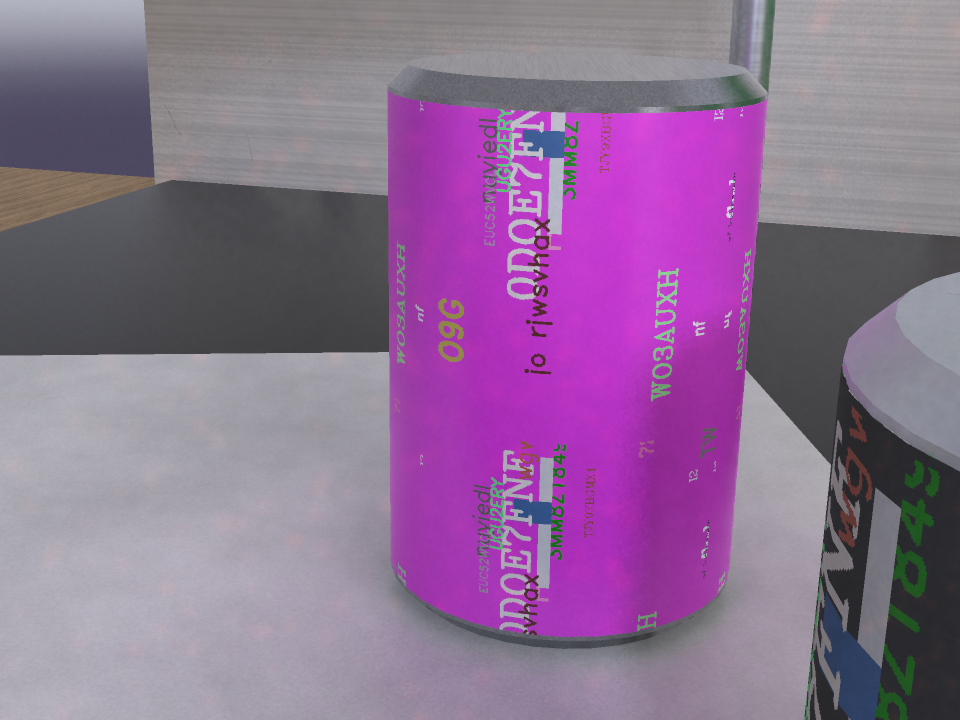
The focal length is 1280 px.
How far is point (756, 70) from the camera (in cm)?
41.3
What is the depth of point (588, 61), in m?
0.259
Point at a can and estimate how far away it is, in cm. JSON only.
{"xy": [568, 337], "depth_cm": 22.9}
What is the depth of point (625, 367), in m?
0.232
